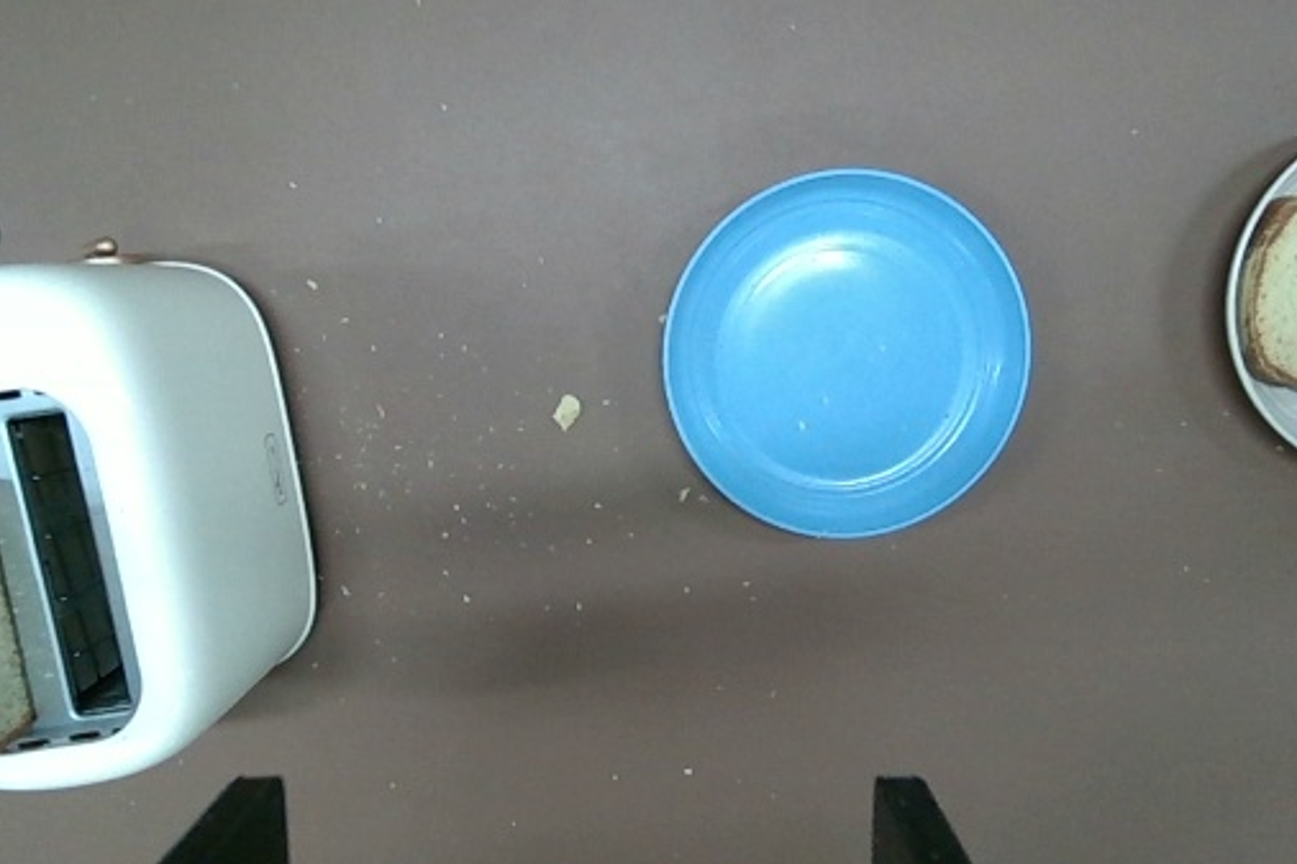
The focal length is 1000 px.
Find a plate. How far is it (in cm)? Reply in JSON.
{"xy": [847, 352], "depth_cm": 54.7}
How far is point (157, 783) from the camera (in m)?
0.588
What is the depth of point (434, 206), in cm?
54.5
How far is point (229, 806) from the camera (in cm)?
13.8
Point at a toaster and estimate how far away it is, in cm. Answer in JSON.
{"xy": [106, 385], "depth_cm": 39.8}
